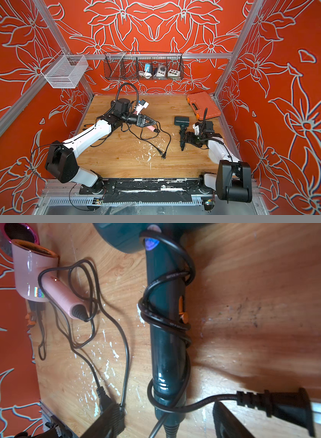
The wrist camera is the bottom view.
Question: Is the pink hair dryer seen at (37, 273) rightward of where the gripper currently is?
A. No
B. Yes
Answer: A.

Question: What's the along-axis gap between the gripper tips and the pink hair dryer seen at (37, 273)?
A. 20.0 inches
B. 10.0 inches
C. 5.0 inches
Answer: B.

